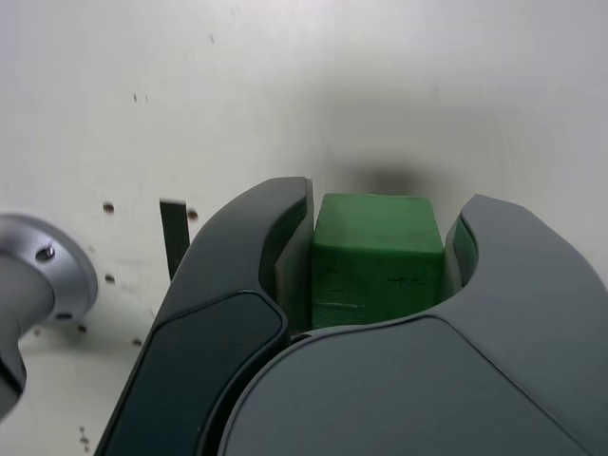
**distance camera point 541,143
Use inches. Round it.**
approx. 9 inches

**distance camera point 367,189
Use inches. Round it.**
approx. 10 inches

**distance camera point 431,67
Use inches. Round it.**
approx. 8 inches

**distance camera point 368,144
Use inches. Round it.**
approx. 9 inches

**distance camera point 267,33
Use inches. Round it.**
approx. 8 inches

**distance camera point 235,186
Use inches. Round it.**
approx. 10 inches

